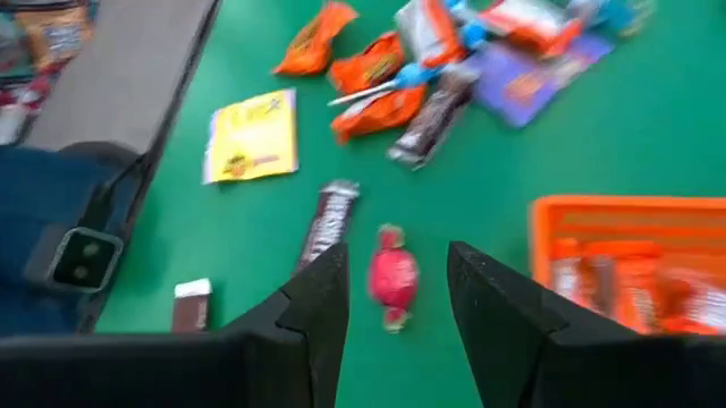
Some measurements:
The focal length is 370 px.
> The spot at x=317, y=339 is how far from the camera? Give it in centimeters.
6.5
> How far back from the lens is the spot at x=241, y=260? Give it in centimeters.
28.2
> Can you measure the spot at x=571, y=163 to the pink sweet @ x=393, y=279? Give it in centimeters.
14.6
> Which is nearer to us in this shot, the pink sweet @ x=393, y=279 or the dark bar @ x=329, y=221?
pink sweet
